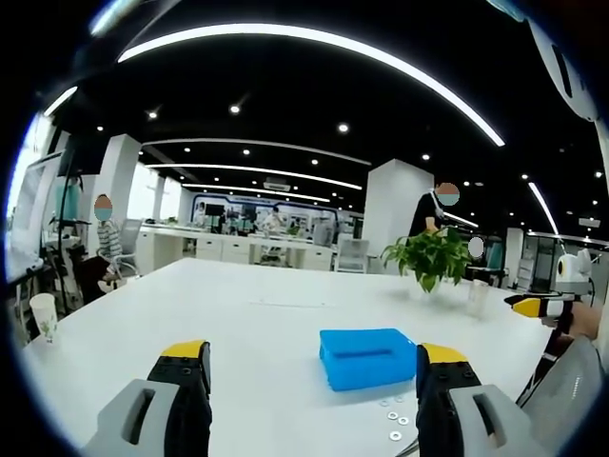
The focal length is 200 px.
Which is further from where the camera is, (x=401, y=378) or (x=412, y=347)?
(x=412, y=347)

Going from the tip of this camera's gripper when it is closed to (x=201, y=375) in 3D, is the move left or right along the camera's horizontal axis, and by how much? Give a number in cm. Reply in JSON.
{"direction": "left", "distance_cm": 5.4}

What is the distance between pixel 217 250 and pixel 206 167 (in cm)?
317.3

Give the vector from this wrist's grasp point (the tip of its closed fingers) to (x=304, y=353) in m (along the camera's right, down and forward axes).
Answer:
(-0.023, 0.145, 0.235)

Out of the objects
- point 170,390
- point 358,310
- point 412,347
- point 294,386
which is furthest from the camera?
point 358,310

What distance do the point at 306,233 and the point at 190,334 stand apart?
5165 mm

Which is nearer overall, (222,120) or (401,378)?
(401,378)

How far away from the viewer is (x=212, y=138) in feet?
10.337

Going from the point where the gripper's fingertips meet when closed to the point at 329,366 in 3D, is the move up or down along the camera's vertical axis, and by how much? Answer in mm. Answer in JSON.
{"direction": "down", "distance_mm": 116}

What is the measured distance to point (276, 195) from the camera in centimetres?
540.8

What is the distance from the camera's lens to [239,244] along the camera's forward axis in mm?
2582

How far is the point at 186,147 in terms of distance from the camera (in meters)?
3.420

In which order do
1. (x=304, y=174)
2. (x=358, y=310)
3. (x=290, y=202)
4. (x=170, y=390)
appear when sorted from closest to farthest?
(x=170, y=390)
(x=358, y=310)
(x=304, y=174)
(x=290, y=202)

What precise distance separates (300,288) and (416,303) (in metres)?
0.492

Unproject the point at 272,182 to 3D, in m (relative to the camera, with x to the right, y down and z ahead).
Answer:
(-1.161, -1.816, 5.210)

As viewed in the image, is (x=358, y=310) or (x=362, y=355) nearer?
(x=362, y=355)

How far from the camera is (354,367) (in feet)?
0.805

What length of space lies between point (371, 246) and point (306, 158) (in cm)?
247.9

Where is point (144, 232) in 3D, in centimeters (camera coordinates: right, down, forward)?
(-254.1, -23.6, 217.4)

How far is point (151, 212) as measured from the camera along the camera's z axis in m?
4.316

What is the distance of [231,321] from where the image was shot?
0.428 metres

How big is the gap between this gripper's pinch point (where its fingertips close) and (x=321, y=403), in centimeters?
19.0

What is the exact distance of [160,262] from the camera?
245.8 cm

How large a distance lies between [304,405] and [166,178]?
6.995 metres

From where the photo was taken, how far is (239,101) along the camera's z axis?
218.8cm

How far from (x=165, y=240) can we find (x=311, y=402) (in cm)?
336.6

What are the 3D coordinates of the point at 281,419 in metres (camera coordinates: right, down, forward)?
(-0.042, 0.214, 0.181)
